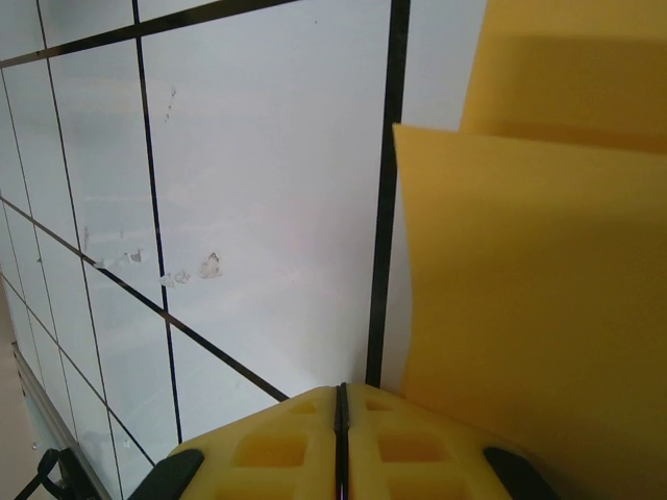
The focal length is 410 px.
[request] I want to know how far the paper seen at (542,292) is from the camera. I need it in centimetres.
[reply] 6.2
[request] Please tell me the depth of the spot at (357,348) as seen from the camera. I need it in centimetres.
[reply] 9.2
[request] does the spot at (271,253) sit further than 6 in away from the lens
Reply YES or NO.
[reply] NO
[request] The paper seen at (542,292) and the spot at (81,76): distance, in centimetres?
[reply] 19.1
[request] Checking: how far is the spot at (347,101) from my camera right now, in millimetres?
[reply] 79
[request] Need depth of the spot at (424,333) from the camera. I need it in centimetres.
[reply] 7.8
